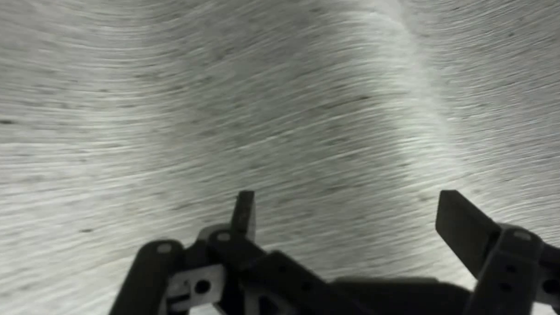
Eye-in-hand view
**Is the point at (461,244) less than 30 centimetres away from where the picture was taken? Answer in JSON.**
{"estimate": true}

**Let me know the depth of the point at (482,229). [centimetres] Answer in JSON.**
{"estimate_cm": 12.5}

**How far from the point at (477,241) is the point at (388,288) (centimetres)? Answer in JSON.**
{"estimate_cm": 5.8}

